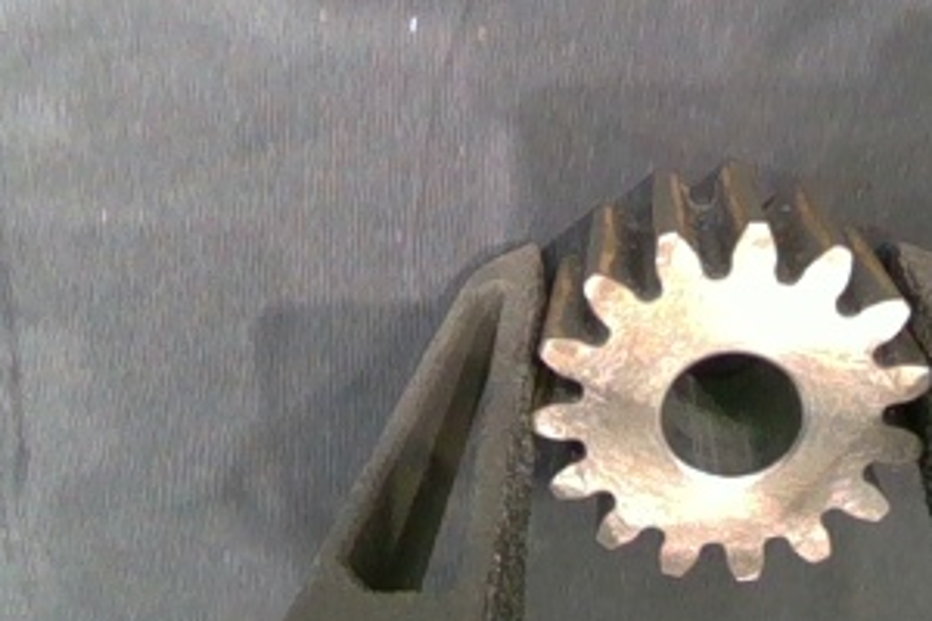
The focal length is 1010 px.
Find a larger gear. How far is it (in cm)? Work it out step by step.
Location: (725, 312)
Edges: (540, 354), (924, 389)
Span in the image = √((924 − 540)² + (389 − 354)²) = 386 px
True span ≈ 4.0 cm
Distance = focal length × true span ÷ span in the image = 1010 × 4.0 ÷ 386 = 10.5 cm
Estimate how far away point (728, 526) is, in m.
0.11
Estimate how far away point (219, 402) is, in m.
0.13
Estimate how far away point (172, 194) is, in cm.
12.0
